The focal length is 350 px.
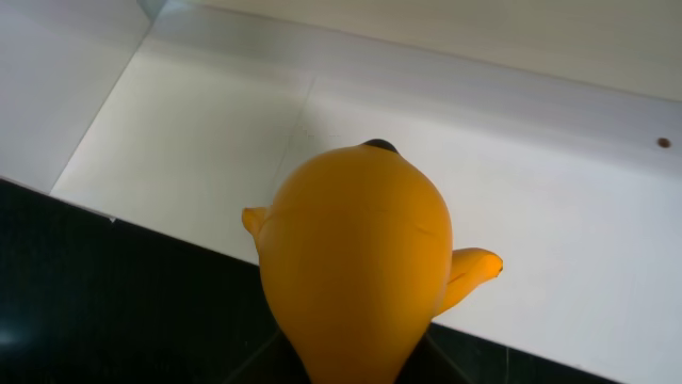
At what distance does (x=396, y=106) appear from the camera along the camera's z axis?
0.836 ft

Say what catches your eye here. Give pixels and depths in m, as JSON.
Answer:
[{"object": "round orange toy", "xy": [357, 261], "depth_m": 0.071}]

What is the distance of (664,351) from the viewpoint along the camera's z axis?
0.190 meters

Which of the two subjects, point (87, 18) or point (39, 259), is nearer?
point (87, 18)

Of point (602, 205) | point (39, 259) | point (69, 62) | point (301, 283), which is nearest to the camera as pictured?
point (301, 283)

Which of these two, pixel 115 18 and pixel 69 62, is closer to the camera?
pixel 69 62

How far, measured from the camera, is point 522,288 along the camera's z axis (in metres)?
0.206

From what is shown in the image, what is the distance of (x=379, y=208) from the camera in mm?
75

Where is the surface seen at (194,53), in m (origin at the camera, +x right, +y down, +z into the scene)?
(-0.116, -0.116, 0.286)

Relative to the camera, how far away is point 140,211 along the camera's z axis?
0.243m

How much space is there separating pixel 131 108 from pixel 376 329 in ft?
0.928

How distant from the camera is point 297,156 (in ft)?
0.811

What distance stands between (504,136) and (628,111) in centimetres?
8.9

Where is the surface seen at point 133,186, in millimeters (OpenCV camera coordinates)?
(-146, -5, 250)

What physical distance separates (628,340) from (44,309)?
1.483ft

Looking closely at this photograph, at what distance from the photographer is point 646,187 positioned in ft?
0.726

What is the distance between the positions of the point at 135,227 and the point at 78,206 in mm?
50

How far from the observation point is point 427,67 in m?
0.264
